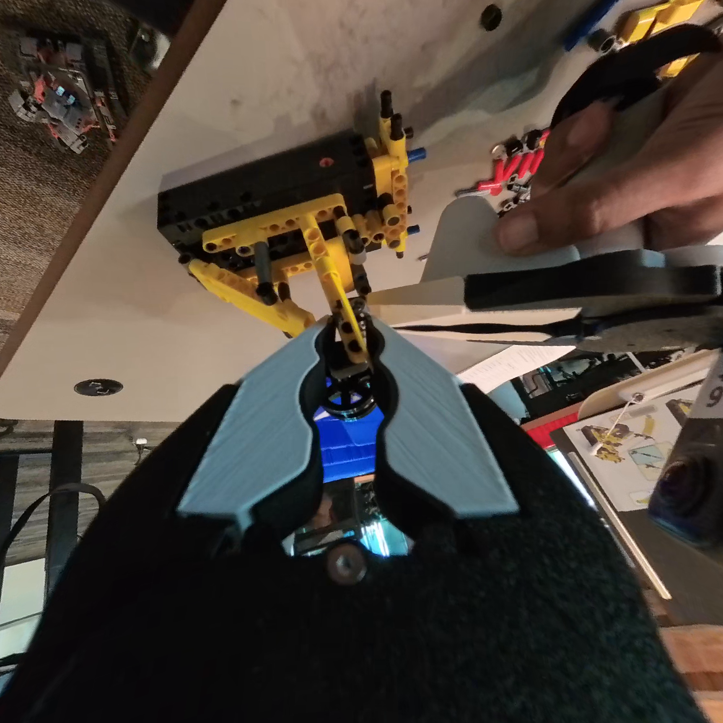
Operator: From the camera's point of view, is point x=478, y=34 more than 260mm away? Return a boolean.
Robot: false
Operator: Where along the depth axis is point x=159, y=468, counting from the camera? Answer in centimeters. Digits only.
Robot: 7.1
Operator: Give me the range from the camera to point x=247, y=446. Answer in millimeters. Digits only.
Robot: 77
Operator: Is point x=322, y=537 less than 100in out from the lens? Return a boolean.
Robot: true
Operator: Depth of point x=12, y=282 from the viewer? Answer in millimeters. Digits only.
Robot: 972
